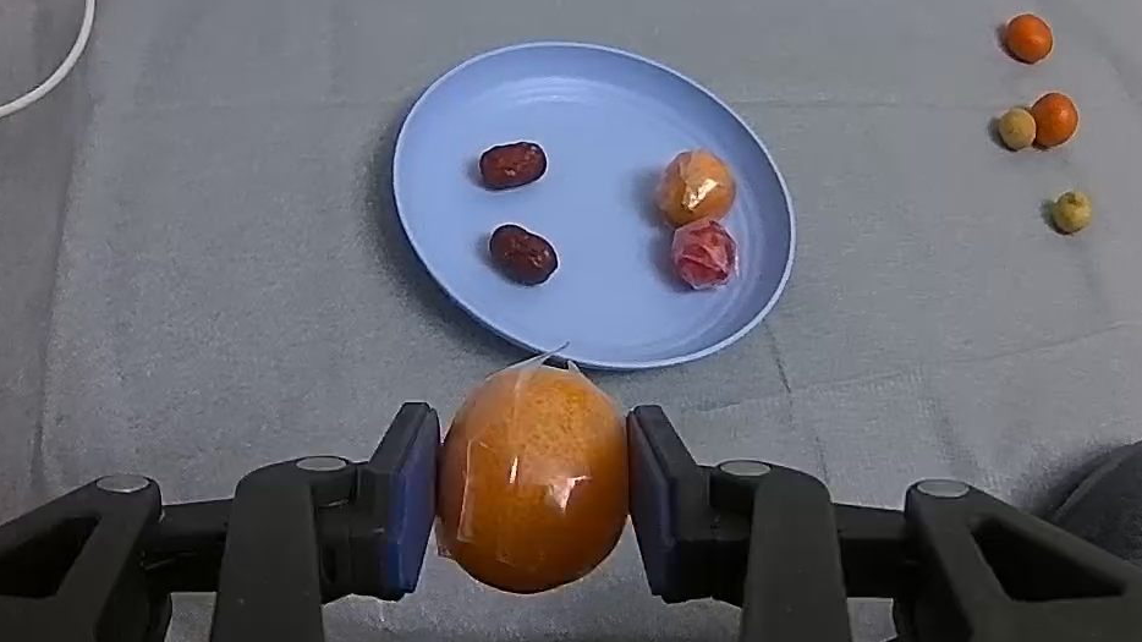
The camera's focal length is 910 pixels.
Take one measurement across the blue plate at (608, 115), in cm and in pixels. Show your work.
Physical span ≈ 19.8 cm
Edge pixels: (394, 152), (791, 259)
Span in pixels = √((791 − 394)² + (259 − 152)²) = 411 px
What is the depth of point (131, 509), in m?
0.087
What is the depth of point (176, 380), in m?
0.358
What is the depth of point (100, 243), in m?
0.386
